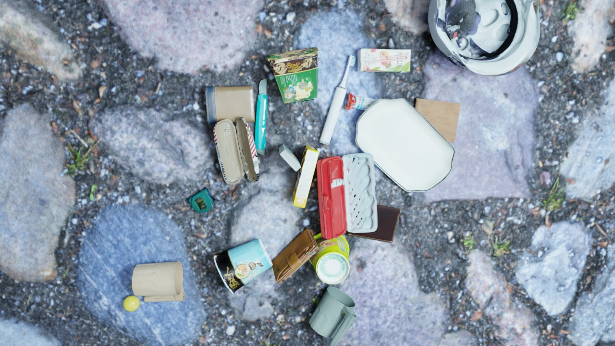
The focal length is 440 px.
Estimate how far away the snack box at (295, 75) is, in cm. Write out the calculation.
Opposite edges: (292, 50), (292, 103)
Physical size ≈ 12.0 cm
Size in pixels = 103 - 50 = 53 px
Depth = focal length * physical size / size in pixels = 440 * 12.0 / 53 = 99.6 cm
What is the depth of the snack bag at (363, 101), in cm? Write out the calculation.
Opposite edges: (348, 94), (377, 100)
Physical size ≈ 7.3 cm
Size in pixels = sqrt((377 - 348)^2 + (100 - 94)^2) = 30 px
Depth = focal length * physical size / size in pixels = 440 * 7.3 / 30 = 107.1 cm
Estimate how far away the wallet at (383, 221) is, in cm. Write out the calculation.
Opposite edges: (348, 232), (392, 241)
Physical size ≈ 11.7 cm
Size in pixels = sqrt((392 - 348)^2 + (241 - 232)^2) = 45 px
Depth = focal length * physical size / size in pixels = 440 * 11.7 / 45 = 114.4 cm
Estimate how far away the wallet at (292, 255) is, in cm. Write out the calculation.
Opposite edges: (274, 277), (314, 238)
Physical size ≈ 13.7 cm
Size in pixels = sqrt((314 - 274)^2 + (277 - 238)^2) = 56 px
Depth = focal length * physical size / size in pixels = 440 * 13.7 / 56 = 107.6 cm
